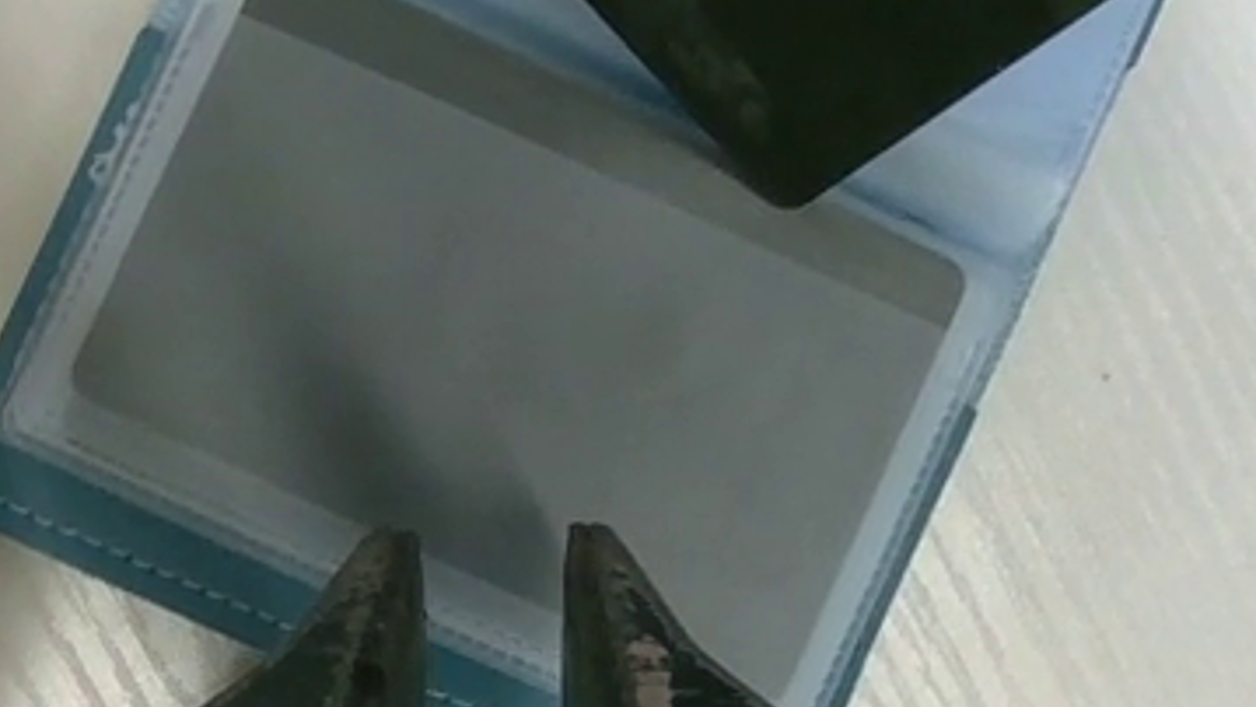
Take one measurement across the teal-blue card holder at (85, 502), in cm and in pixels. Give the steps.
Real size ~ 10.2 cm
Edges: (134, 47), (967, 421)
Size in pixels = sqrt((967 - 134)**2 + (421 - 47)**2) = 913 px
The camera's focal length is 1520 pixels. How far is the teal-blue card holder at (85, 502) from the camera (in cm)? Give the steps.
Depth = focal length * real size / size in pixels = 1520 * 10.2 / 913 = 17.0 cm
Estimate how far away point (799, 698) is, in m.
0.168
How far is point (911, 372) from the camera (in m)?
0.168
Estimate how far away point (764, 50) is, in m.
0.145
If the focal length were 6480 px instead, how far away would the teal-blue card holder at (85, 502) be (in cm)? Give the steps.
Depth = focal length * real size / size in pixels = 6480 * 10.2 / 913 = 72.4 cm
